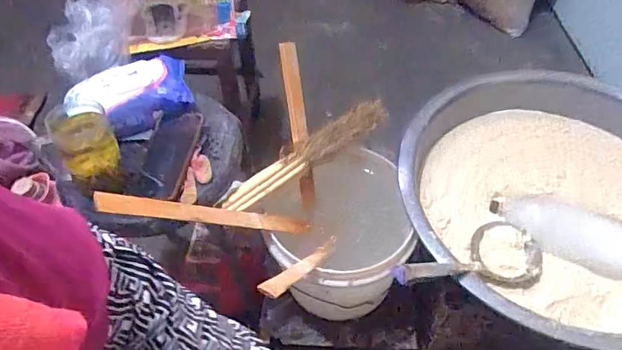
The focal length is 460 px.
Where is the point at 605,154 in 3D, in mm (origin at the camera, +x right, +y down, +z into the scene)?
(549, -40, 858)

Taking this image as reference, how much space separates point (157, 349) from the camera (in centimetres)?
36.7

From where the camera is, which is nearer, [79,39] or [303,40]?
[79,39]

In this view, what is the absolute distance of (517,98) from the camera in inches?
36.55

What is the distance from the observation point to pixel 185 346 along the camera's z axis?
1.211 feet

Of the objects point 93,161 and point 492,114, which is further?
point 492,114

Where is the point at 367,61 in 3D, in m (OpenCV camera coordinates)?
(0.221, -0.445, 1.769)

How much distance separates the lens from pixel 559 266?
0.765 meters

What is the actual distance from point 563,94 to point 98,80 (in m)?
0.861

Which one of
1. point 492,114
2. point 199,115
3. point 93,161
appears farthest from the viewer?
point 492,114

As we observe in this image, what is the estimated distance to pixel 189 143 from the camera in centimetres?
75.8

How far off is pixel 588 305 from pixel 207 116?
68.4 cm

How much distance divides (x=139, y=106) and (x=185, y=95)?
0.252 feet

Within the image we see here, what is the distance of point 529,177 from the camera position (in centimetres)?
84.3

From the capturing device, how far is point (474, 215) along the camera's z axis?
31.82 inches

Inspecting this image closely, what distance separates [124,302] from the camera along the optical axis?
1.113 feet

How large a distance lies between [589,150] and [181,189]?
74.5 centimetres

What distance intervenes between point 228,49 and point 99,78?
1.067 ft

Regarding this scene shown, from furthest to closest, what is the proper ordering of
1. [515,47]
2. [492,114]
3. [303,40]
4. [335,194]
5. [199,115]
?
[303,40] > [515,47] > [492,114] > [335,194] > [199,115]

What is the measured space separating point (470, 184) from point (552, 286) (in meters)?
0.211

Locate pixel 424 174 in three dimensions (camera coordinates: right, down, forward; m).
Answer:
(0.211, -0.002, 0.854)

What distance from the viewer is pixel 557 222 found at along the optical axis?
0.769 m
